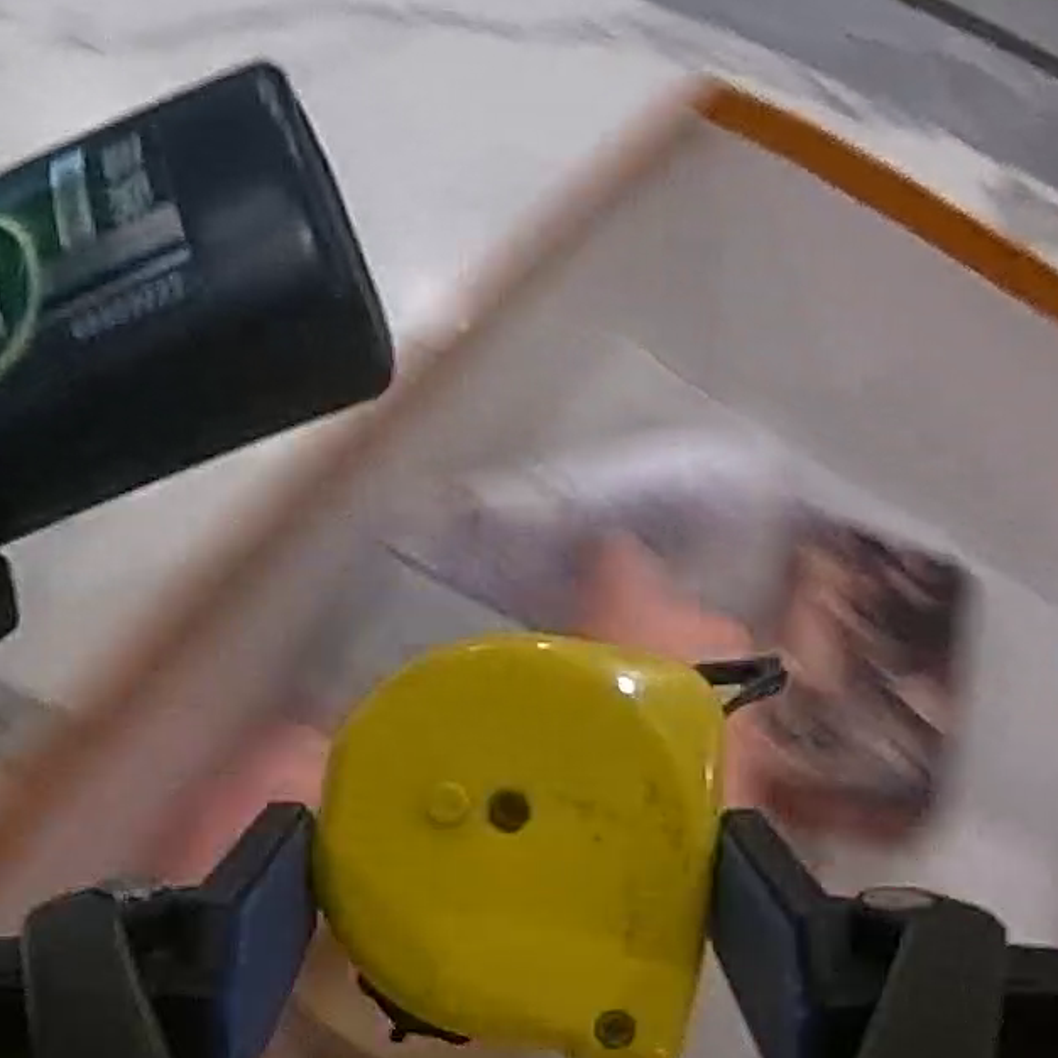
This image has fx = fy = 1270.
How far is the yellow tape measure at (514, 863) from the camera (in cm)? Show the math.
Real size ≈ 4.6 cm
Opposite edges: (484, 1043), (554, 633)
Size in pixels = √((554 − 484)² + (1043 − 633)²) = 416 px
Depth = focal length × real size ÷ size in pixels = 1270 × 4.6 ÷ 416 = 14.0 cm
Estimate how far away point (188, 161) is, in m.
0.12
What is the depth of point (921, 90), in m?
1.25
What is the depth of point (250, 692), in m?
0.27
